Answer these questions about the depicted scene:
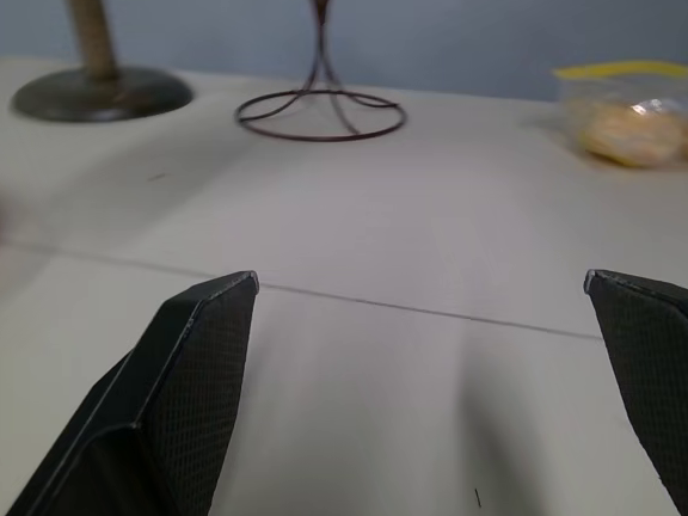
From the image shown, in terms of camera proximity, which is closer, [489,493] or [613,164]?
[489,493]

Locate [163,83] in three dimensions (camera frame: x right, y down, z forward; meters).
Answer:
(-0.189, -0.183, 0.493)

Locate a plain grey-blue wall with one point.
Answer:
(475, 22)

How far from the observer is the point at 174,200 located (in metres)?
0.309

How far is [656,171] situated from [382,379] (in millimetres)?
359

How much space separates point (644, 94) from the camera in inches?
14.41

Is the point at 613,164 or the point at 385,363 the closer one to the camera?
the point at 385,363

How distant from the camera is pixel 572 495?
0.457 ft

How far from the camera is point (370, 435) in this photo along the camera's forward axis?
15.8 cm

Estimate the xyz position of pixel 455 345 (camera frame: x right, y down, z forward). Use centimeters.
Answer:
(4.7, 3.7, 19.9)

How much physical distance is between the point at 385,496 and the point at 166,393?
0.331 ft

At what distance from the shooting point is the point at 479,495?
0.140 metres

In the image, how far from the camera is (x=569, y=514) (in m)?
0.134

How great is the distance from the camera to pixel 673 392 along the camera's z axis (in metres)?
0.072

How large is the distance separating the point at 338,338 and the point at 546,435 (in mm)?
87

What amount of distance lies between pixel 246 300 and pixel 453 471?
0.313 feet

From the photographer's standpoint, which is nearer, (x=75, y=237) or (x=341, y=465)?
(x=341, y=465)

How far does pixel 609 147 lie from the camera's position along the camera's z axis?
37.6 centimetres
